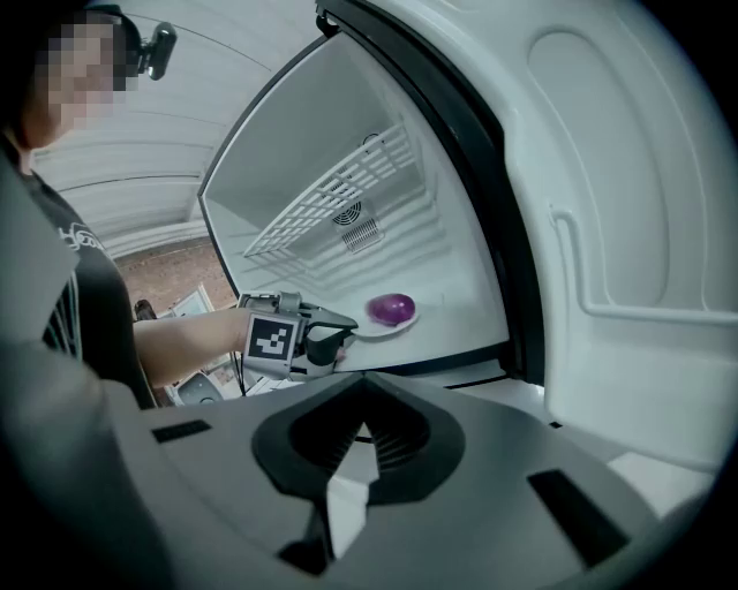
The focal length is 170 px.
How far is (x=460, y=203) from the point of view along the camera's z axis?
5.25 inches

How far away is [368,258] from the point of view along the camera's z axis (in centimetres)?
40.8

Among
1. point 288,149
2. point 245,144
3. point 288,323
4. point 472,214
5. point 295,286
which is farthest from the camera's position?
point 295,286

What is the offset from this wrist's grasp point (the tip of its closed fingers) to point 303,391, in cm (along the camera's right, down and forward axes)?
(-2.5, 0.1, -2.9)

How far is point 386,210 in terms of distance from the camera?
356 millimetres

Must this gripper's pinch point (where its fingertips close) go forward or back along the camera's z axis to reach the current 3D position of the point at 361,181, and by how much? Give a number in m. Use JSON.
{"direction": "forward", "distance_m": 0.166}

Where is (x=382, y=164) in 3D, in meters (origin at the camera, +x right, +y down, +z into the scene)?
(0.023, -0.190, 0.241)

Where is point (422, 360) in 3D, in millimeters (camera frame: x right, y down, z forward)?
(68, 91, 199)

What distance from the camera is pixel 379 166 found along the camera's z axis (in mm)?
245

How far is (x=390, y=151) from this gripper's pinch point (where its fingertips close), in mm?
269

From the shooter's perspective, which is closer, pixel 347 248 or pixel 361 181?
pixel 361 181

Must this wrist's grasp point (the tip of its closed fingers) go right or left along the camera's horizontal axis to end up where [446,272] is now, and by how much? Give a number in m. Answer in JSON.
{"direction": "right", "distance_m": 0.174}

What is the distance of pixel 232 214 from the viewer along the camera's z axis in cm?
31.1

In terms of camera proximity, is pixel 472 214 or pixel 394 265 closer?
pixel 472 214

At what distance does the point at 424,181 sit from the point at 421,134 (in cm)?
16.8

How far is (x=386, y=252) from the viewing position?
15.27 inches

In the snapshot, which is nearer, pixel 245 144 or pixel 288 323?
pixel 288 323

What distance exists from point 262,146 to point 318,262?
29.5 cm

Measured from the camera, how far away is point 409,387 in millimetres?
83

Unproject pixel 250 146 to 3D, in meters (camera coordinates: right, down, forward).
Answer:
(-0.207, -0.247, 0.226)

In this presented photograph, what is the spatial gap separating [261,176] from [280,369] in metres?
0.38

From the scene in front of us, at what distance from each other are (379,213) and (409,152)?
0.483ft

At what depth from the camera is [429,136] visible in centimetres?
11.9

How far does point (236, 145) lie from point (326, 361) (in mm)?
402

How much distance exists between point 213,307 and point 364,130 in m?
3.03

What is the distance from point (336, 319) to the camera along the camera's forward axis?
0.28 m

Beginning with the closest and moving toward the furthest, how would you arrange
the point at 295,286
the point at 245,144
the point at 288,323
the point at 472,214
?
the point at 472,214 → the point at 288,323 → the point at 245,144 → the point at 295,286
